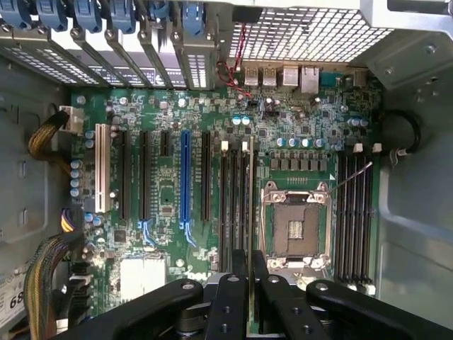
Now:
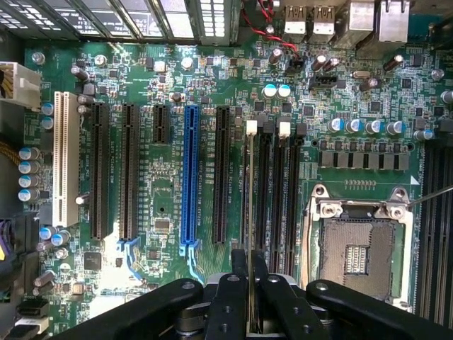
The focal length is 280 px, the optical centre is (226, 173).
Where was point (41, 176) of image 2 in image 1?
[84, 179]
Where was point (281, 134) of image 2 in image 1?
[243, 150]
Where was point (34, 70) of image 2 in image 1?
[78, 108]
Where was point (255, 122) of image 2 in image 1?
[226, 142]
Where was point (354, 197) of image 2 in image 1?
[293, 189]
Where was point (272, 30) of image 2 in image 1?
[237, 82]
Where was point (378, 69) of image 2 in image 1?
[307, 105]
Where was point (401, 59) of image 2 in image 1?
[319, 99]
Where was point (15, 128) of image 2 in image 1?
[66, 147]
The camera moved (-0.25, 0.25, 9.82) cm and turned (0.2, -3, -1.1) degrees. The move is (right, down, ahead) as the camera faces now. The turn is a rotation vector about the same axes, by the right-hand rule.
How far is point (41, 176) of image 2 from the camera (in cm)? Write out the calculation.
In image 1: (84, 179)
Lens distortion: small
With the camera's turn undone = (84, 179) rotated by (-0.2, 3, 1.1) degrees = (102, 177)
Shift in x = 102 - 41 = 61 px
Pixels from centre = 102 - 226 = -124 px
Depth = (focal length * move right - pixels from centre * move ahead) / shift = (280 * (-0.25) - (-124) * 9.82) / 61 = (-70 - (-1217.68)) / 61 = 1147.68 / 61 = 18.8 cm
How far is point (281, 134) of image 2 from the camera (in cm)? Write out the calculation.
In image 1: (243, 150)
Lens distortion: small
With the camera's turn undone = (243, 150) rotated by (-0.2, 3, 1.1) degrees = (258, 151)
Shift in x = 258 - 281 = -23 px
Pixels from centre = 258 - 226 = 32 px
Depth = (focal length * move right - pixels from centre * move ahead) / shift = (280 * (-0.25) - 32 * 9.82) / (-23) = (-70 - 314.24) / (-23) = -384.24 / (-23) = 16.7 cm
